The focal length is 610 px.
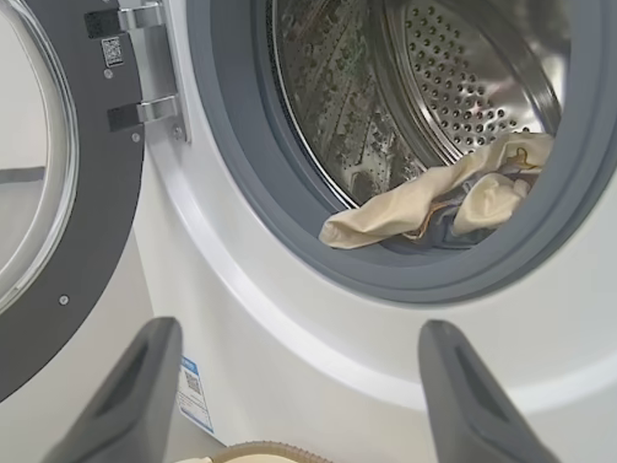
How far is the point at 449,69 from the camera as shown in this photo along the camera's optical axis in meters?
0.761

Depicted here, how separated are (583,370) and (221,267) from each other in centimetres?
32.3

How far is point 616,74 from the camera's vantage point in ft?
0.955

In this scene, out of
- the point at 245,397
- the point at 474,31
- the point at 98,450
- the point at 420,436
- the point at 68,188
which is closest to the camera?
the point at 98,450

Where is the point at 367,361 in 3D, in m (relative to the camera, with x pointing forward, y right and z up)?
(0.480, 0.045, -0.105)

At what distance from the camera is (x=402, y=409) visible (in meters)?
0.443

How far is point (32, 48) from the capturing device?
1.504 feet

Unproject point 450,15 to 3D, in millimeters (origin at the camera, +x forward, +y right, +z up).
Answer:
(735, 162, 250)

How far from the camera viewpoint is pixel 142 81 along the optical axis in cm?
51.0

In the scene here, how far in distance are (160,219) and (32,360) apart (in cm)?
17.8

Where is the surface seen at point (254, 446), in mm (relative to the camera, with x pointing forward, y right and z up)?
(528, -51, -194)

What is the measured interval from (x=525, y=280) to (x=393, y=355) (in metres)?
0.133

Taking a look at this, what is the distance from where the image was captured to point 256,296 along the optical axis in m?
0.546

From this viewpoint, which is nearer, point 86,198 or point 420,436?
point 420,436

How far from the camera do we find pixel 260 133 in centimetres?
52.6

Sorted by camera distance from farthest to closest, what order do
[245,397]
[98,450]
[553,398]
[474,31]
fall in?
[474,31] → [245,397] → [553,398] → [98,450]

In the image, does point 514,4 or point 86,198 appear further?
point 514,4

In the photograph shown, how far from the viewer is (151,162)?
571mm

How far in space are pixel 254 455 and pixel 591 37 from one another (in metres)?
0.415

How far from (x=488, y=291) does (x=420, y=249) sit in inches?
3.53

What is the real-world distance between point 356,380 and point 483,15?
0.452 meters

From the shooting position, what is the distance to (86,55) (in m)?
0.479

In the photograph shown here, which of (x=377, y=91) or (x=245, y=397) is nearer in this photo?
(x=245, y=397)
